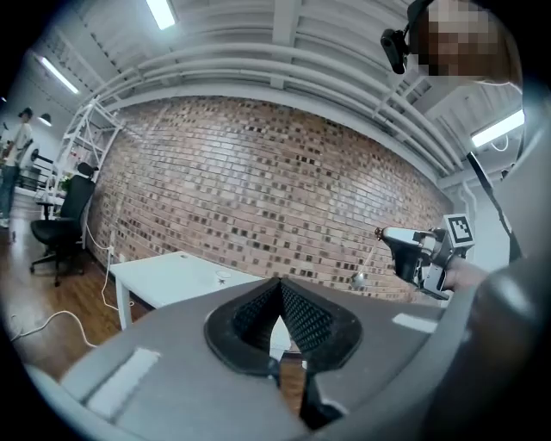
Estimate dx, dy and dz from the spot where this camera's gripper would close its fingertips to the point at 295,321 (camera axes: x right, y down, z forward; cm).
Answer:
(0.6, 2.4, -2.9)

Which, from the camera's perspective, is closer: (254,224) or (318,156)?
(254,224)

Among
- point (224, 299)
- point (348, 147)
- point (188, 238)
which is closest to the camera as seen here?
point (224, 299)

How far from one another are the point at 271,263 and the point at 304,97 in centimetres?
172.2

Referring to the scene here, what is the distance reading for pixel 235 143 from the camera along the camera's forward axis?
1017mm

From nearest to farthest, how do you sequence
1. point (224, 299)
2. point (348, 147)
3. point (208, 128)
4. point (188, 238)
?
point (224, 299)
point (188, 238)
point (208, 128)
point (348, 147)

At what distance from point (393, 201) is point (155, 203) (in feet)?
7.510

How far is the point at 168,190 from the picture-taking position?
0.932m

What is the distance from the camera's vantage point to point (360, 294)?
3.116 feet

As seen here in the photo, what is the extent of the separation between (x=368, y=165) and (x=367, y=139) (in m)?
0.348

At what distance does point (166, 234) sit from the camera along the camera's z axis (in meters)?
0.896

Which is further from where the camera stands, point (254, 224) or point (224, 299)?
point (254, 224)

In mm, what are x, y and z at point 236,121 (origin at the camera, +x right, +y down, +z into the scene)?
(-381, -904, 1042)

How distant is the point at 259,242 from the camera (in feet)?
3.115

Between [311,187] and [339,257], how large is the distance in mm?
616

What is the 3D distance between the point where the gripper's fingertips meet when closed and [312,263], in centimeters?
93.9

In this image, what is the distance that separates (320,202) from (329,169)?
323 mm

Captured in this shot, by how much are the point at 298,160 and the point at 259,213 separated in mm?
550

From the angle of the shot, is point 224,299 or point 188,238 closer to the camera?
point 224,299

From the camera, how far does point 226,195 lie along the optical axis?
96.7 cm

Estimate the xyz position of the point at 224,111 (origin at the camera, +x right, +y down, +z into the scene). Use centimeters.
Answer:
(-52.8, -106.8, 104.7)

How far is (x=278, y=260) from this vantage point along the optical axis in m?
0.945

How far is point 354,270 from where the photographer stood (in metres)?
0.972

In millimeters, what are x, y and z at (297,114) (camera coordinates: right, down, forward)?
(208, -1025, 1098)

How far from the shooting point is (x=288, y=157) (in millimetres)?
1038

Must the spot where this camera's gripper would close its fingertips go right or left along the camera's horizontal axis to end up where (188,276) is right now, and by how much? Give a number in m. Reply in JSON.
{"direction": "left", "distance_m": 0.487}

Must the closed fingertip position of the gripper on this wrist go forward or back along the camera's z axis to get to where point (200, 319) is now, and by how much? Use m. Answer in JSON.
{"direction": "back", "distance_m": 0.060}
